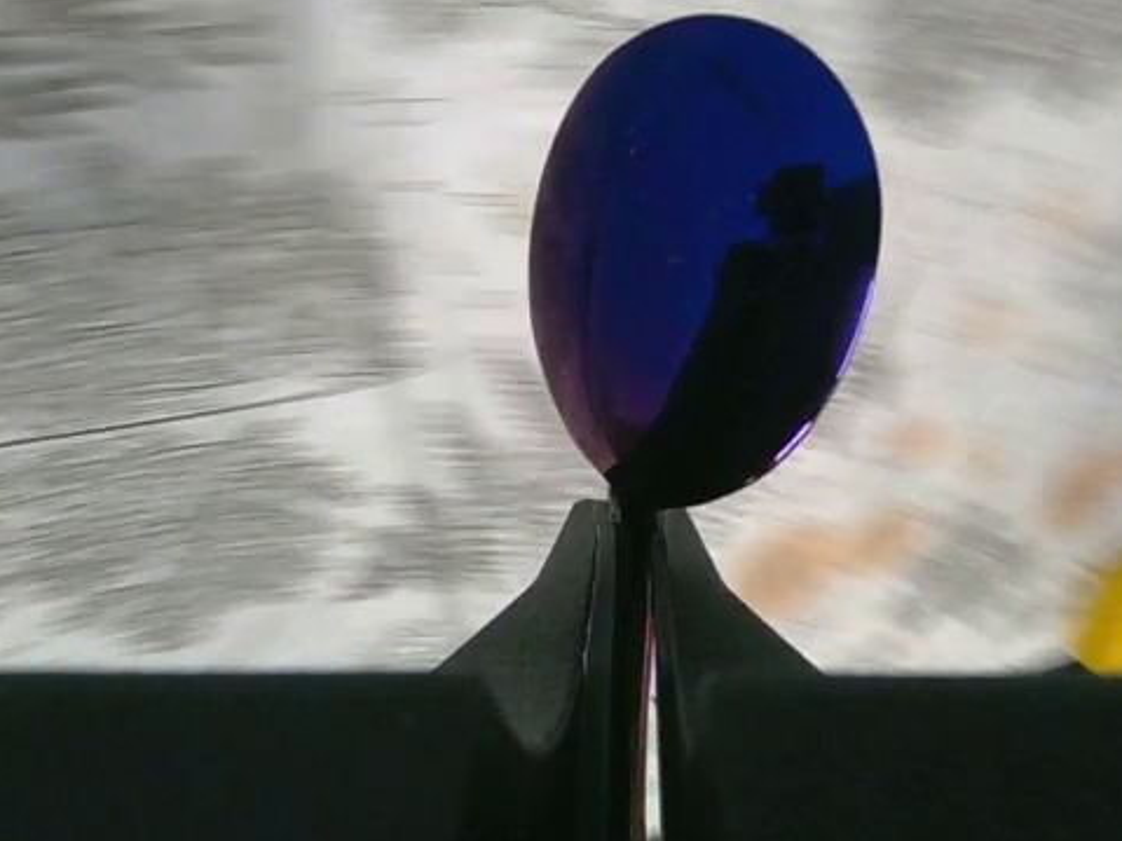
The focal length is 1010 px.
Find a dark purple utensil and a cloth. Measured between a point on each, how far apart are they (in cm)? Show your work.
Dark purple utensil: at (708, 223), depth ≈ 10.4 cm
Cloth: at (113, 80), depth ≈ 15.2 cm
Offset in the image plane ≈ 9.2 cm
Depth offset = 15.2 − 10.4 = 4.8 cm
Distance = √(offset in the image plane² + depth offset²) = √(9.2² + 4.8²) = 10.4 cm
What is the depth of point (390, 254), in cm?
19.2
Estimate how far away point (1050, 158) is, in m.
0.290
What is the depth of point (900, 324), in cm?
29.1
